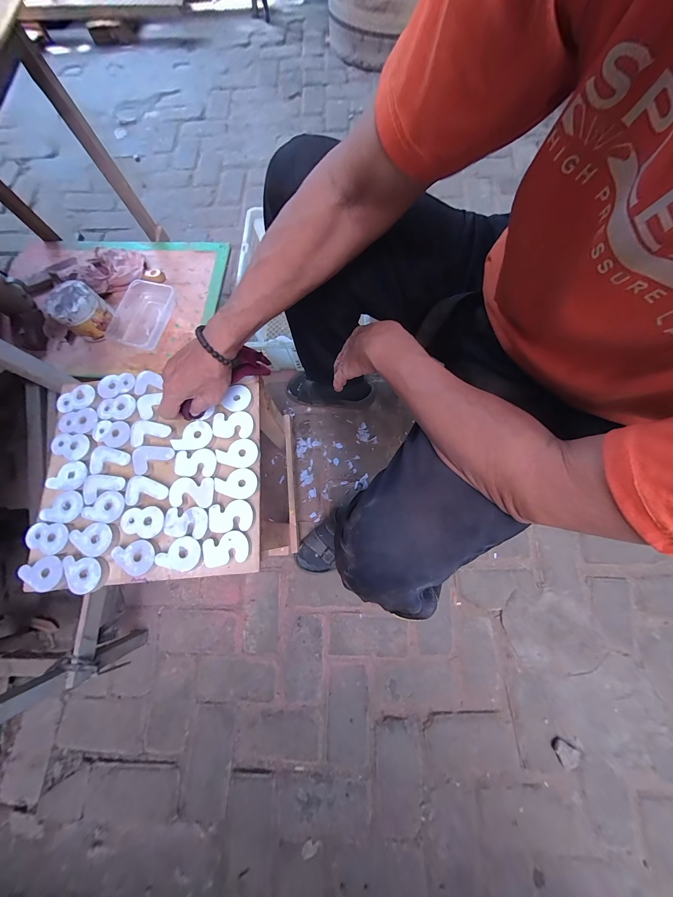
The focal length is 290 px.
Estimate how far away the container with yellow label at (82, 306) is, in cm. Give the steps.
Opposite edges: (49, 292), (107, 329)
Real size ≈ 15.9 cm
Size in the image = √((107 − 49)² + (329 − 292)²) = 69 px
Distance from the camera = focal length × real size ÷ size in the image = 290 × 15.9 ÷ 69 = 66.8 cm
